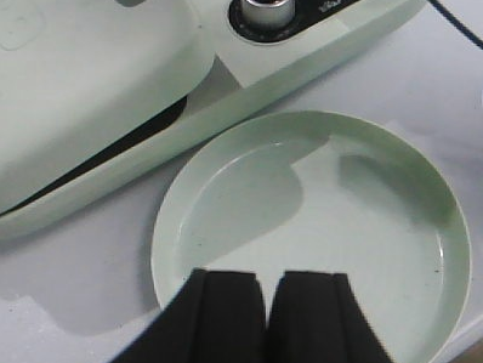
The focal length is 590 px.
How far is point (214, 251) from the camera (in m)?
0.359
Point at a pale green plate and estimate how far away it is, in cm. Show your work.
Pixel: (302, 191)
Edge pixels: (171, 184), (468, 274)
Size in pixels = √((468 - 171)² + (274 - 184)²) = 310 px
Real size ≈ 18.2 cm
Depth = focal length · real size / size in pixels = 590 · 18.2 / 310 = 34.6 cm
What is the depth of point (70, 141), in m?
0.298
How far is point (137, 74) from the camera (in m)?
0.296
